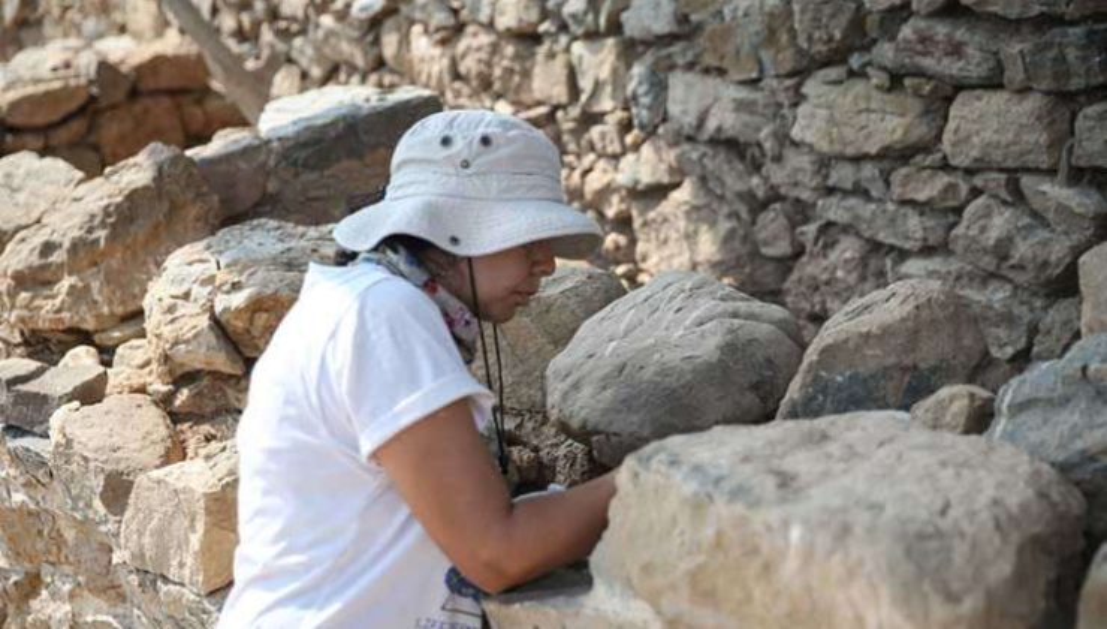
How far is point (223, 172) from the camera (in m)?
4.38
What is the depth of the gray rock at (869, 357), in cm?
211.1
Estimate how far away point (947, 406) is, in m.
1.86
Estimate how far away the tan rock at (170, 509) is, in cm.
289.8
